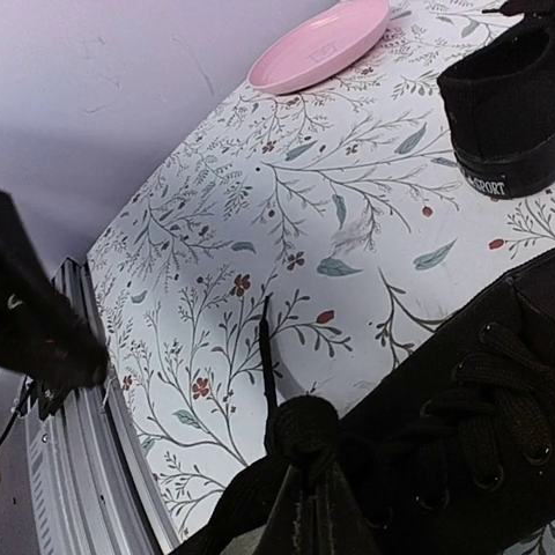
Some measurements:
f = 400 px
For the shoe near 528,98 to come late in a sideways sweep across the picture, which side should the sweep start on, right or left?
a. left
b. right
a
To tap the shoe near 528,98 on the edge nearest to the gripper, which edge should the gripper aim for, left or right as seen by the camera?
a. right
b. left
b
